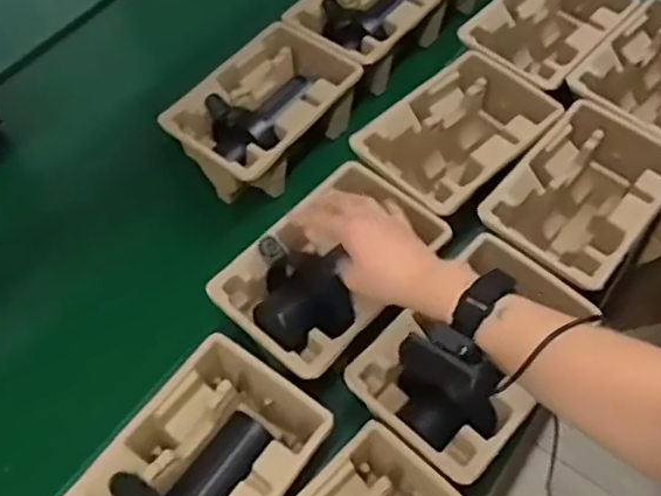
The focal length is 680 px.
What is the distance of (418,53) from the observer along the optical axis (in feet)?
3.345

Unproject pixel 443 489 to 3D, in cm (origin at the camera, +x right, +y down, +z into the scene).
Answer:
(9.5, 20.5, 57.6)

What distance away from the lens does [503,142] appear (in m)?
0.763

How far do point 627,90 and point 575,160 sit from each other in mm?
170

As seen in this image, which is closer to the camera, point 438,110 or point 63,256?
point 438,110

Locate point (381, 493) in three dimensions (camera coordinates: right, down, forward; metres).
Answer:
(0.043, 0.209, 0.577)

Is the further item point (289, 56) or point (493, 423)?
point (289, 56)

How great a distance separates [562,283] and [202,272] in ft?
1.693

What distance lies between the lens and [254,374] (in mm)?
643

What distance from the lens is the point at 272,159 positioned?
767 mm

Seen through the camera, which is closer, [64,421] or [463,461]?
[463,461]

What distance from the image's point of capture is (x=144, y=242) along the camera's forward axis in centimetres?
97.2

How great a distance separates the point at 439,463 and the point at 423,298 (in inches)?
6.08

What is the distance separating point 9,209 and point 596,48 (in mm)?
779

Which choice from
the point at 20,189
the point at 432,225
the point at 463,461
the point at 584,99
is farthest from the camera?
the point at 20,189

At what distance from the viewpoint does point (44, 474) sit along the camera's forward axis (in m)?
0.817

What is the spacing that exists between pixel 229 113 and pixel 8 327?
394 mm

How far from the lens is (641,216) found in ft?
2.385

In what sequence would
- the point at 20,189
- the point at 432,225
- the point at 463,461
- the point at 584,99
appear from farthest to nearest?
the point at 20,189
the point at 584,99
the point at 432,225
the point at 463,461

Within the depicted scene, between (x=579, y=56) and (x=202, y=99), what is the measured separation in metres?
0.468

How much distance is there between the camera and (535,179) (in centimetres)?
75.4

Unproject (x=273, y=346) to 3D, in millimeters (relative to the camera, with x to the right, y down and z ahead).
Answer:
(-54, 93, 640)

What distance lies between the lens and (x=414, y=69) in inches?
40.74
